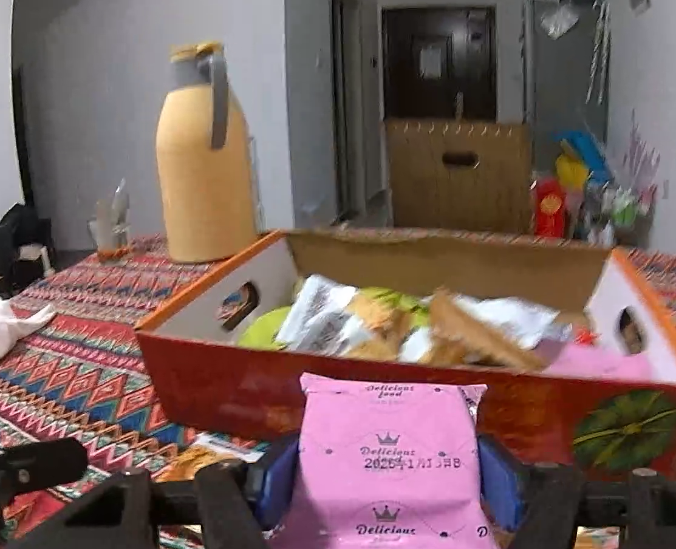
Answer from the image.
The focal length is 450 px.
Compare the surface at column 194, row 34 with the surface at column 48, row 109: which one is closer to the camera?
The surface at column 194, row 34
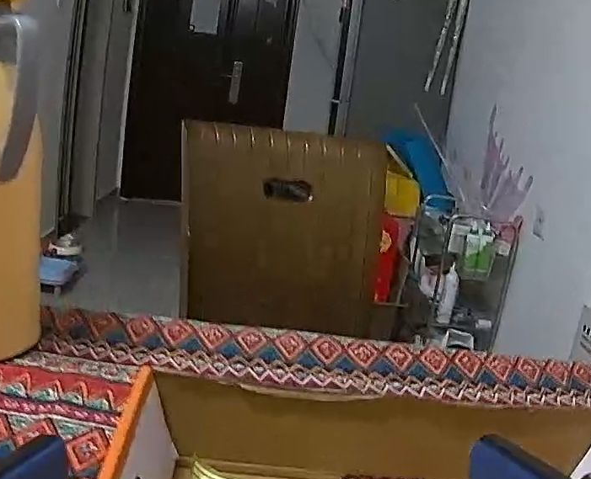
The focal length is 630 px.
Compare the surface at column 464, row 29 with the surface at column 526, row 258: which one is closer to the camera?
The surface at column 526, row 258
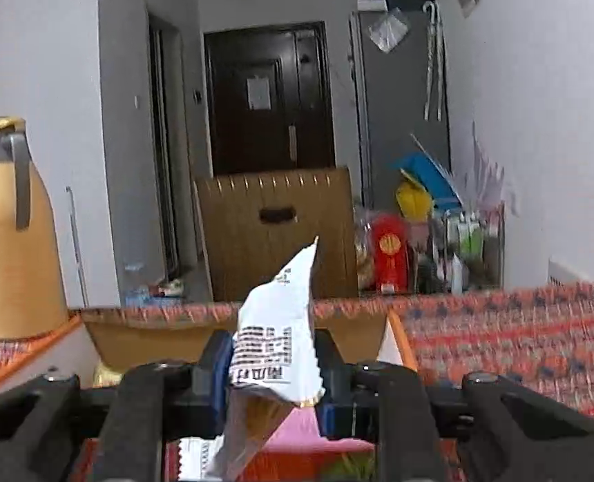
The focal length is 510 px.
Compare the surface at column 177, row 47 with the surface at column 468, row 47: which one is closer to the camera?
The surface at column 468, row 47
